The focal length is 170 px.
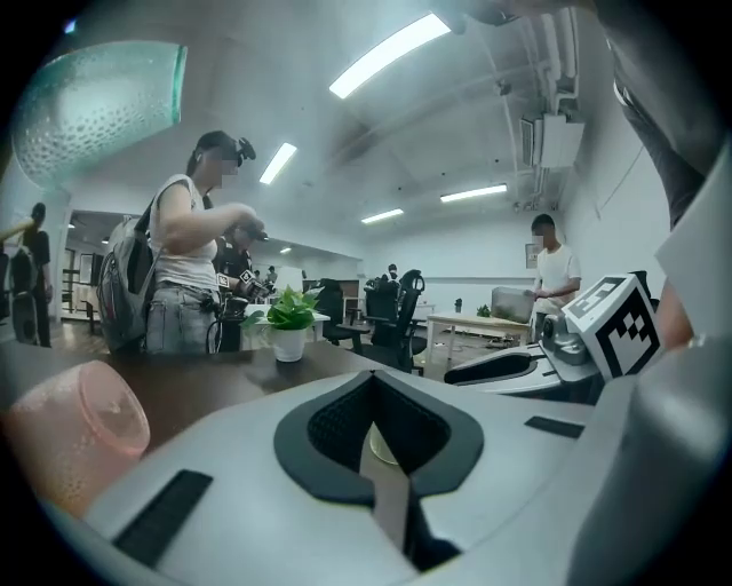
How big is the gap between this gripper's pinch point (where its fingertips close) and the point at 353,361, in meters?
0.43

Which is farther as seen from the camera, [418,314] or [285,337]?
[418,314]

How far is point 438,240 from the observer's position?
4.54 m

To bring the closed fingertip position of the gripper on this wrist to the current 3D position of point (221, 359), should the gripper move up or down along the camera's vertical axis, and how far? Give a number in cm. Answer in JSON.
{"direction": "down", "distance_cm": 14.3}

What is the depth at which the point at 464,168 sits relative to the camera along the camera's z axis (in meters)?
2.67

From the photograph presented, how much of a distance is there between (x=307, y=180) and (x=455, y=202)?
3606 millimetres

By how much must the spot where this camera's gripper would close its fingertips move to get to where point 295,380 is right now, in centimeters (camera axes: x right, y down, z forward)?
(-17.3, 15.8, 24.3)

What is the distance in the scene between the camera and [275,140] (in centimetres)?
228.8

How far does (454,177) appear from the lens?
9.794 feet

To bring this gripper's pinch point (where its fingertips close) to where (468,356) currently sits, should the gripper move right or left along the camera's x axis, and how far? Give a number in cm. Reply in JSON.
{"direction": "right", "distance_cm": 167.6}

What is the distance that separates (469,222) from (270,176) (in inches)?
181.10

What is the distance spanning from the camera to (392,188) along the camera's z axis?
363.8 centimetres

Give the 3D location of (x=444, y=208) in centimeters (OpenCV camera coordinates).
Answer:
(202.1, -211.1, 409.5)

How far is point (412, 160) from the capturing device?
2744 millimetres

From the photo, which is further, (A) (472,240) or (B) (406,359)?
(A) (472,240)

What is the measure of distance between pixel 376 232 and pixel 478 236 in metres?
3.22

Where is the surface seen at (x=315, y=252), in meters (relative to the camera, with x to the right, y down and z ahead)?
(-1.633, -1.138, 5.181)

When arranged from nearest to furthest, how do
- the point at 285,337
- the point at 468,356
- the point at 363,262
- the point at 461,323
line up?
the point at 285,337, the point at 461,323, the point at 468,356, the point at 363,262

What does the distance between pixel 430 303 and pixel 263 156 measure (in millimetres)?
5320

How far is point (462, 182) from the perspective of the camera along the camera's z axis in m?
3.07

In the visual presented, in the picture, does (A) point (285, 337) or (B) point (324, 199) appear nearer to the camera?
(A) point (285, 337)

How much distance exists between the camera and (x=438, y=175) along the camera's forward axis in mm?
3020

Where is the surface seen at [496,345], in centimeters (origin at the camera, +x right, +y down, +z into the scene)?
(267.6, 116.6, 299.2)

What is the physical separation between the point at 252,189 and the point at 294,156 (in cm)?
144.5

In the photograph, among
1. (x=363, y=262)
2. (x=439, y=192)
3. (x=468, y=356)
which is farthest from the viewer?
(x=363, y=262)

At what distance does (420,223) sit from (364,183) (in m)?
2.14

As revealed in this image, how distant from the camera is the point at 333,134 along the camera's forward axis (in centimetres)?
229.6
